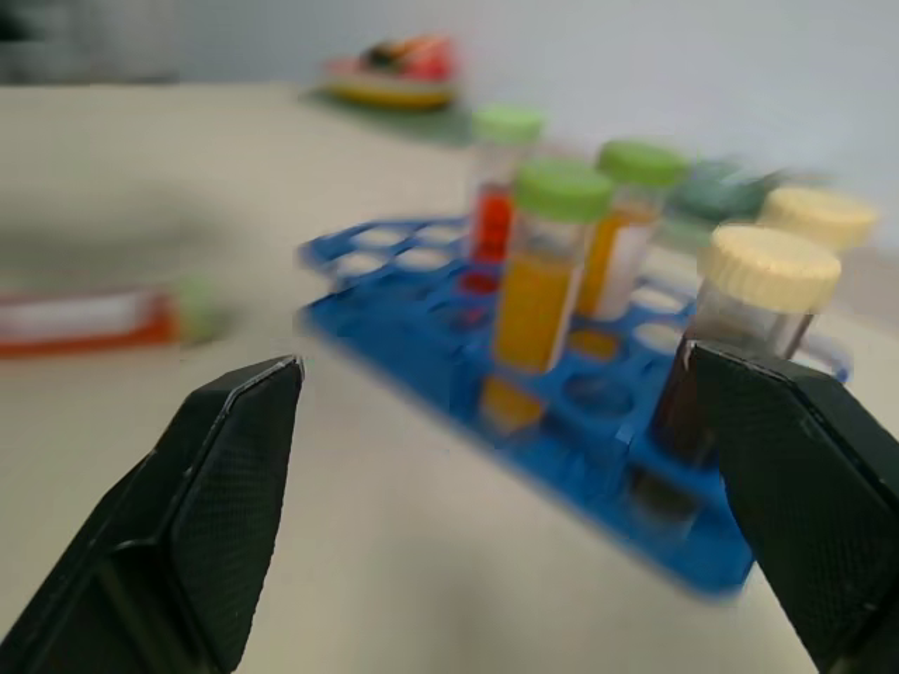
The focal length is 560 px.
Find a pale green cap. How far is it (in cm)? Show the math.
Position in the image: (563, 190)
Opposite edges: (516, 180), (610, 199)
Apparent size = √((610 − 516)² + (199 − 180)²) = 96 px
Actual size ≈ 3.4 cm
Distance from the camera = focal length × actual size ÷ apparent size = 560 × 3.4 ÷ 96 = 19.8 cm
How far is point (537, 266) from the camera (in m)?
0.208
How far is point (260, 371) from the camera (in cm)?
8.8
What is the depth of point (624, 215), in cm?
24.5
